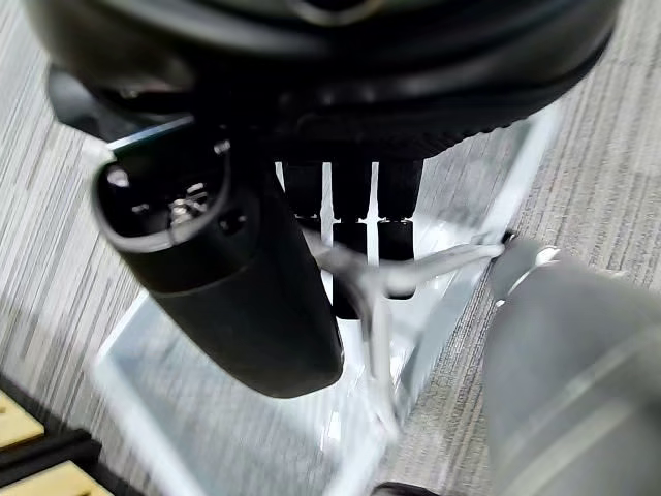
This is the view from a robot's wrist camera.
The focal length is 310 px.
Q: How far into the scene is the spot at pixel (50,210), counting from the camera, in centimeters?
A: about 92.9 cm
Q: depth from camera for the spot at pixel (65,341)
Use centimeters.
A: about 84.3 cm
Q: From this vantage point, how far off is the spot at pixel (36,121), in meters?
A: about 1.000 m
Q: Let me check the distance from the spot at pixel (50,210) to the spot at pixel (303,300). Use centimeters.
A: about 120.2 cm
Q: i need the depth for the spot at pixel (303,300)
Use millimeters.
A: about 70 mm
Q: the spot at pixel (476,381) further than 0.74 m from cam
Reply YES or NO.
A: NO
